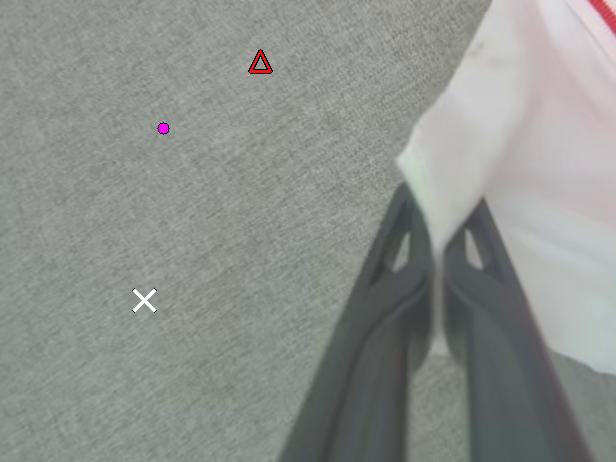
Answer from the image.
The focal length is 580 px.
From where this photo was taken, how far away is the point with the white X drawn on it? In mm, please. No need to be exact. Looks like 205mm.
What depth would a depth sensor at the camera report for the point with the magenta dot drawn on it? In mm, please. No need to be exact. It's 204mm away.
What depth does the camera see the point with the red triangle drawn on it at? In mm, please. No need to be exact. Approximately 192mm.
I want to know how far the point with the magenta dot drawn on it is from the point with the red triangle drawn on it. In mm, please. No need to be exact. Somewhere around 39mm.
